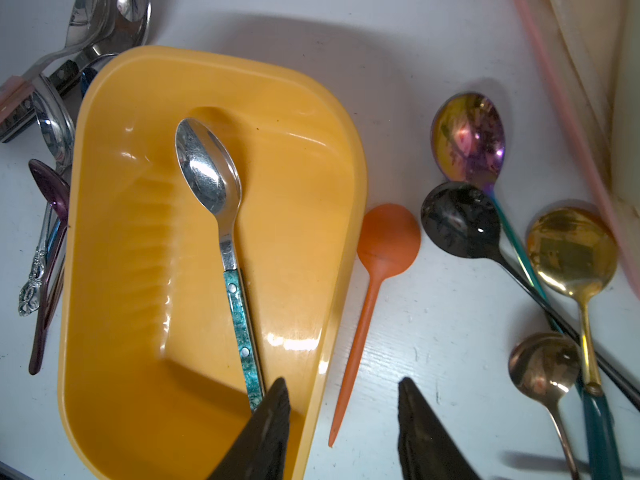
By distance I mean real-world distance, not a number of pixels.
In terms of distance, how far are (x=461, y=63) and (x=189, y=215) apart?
212mm

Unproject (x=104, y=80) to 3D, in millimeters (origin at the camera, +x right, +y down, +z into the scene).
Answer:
(-111, -77, 146)

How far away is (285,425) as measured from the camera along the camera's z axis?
92 millimetres

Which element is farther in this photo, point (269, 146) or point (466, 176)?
point (269, 146)

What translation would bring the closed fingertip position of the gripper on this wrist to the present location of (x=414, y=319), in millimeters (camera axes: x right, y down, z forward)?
(57, 0, 84)

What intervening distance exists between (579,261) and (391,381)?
132 millimetres

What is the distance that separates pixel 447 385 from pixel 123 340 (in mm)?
233

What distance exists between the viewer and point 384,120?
0.560 ft

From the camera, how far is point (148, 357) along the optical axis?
0.742 ft

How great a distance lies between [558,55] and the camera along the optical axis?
142mm

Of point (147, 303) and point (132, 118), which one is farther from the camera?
point (147, 303)

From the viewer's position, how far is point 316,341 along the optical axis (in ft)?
0.65

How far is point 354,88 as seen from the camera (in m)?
0.17

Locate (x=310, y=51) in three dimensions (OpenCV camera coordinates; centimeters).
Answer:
(-0.6, -11.7, 17.9)

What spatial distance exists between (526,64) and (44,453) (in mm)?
519

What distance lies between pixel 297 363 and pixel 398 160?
0.15m

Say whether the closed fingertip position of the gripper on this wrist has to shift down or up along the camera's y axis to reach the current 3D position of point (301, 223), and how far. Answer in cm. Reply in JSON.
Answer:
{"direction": "up", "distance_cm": 6.1}

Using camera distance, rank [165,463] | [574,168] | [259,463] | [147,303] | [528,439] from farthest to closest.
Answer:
1. [147,303]
2. [165,463]
3. [528,439]
4. [574,168]
5. [259,463]

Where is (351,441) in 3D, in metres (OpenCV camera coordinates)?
(0.024, 0.141, 0.201)

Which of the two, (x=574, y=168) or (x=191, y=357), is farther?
(x=191, y=357)

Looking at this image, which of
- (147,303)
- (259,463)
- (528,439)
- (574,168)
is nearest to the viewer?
(259,463)

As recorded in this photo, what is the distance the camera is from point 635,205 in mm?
131

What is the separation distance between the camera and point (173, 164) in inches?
8.06

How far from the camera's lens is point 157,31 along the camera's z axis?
209 millimetres

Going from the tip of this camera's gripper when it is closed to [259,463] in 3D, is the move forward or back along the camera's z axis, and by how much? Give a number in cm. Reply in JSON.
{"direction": "back", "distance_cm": 2.7}

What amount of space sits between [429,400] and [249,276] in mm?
152

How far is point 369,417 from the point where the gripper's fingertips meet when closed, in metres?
0.13
